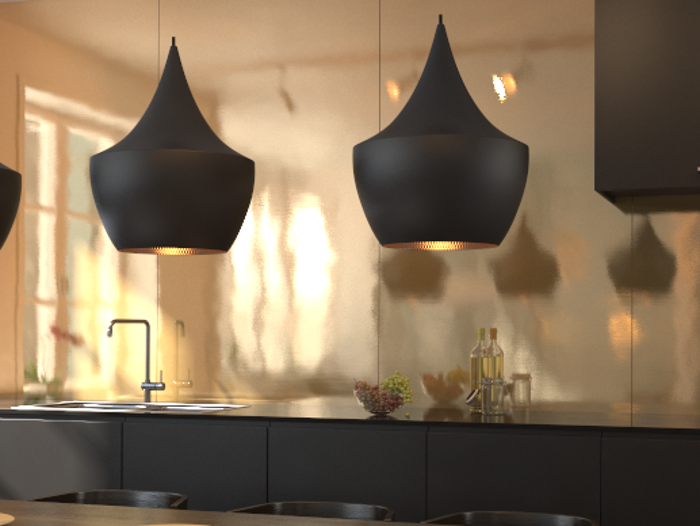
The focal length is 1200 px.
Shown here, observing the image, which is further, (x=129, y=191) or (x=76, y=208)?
(x=76, y=208)

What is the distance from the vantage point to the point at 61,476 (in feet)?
15.8

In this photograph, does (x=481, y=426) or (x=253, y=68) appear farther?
(x=253, y=68)

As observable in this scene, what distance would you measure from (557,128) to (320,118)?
3.44 ft

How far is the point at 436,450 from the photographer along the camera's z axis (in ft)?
14.1

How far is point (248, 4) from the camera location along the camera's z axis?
543cm

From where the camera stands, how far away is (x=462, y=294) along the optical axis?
5023 mm

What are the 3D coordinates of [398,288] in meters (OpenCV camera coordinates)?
(0.21, 0.11, 5.12)

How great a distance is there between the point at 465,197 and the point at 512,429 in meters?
1.80

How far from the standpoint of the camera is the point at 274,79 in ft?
17.6

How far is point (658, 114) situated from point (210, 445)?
2.08 m

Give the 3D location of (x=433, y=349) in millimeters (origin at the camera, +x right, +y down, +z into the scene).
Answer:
(356, 365, 5052)

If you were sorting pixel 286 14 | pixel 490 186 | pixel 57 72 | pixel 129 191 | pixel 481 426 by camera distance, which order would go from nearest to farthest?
pixel 490 186 < pixel 129 191 < pixel 481 426 < pixel 286 14 < pixel 57 72

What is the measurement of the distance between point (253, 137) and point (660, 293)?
6.27 feet

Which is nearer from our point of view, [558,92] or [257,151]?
[558,92]

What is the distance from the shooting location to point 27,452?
4.89 m

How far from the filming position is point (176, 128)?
2.94 meters

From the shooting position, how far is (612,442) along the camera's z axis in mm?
4089

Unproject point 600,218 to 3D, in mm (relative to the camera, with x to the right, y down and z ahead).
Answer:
(1016, -177, 4844)

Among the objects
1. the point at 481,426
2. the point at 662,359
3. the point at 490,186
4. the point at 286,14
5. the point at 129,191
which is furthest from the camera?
the point at 286,14

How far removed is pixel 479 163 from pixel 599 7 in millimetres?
2042

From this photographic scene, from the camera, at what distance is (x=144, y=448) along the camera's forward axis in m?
4.71

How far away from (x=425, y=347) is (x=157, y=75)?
1788mm
